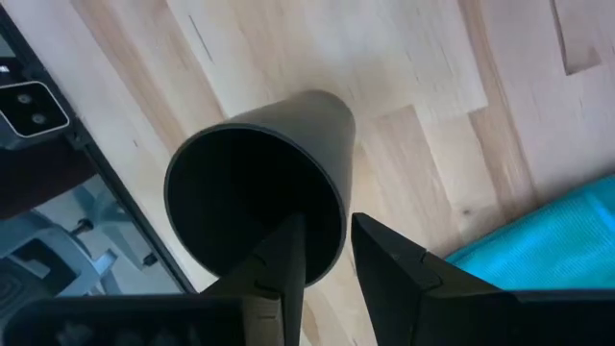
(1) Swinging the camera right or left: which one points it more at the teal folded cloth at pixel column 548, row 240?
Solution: right
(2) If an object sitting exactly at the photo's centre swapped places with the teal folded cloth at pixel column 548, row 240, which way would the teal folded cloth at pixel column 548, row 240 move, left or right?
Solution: left
